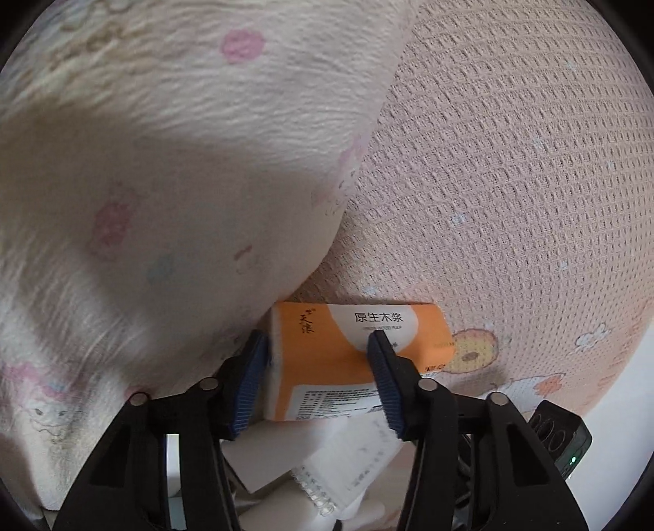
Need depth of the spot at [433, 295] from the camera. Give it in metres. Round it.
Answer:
0.15 metres
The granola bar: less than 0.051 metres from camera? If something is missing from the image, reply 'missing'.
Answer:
missing
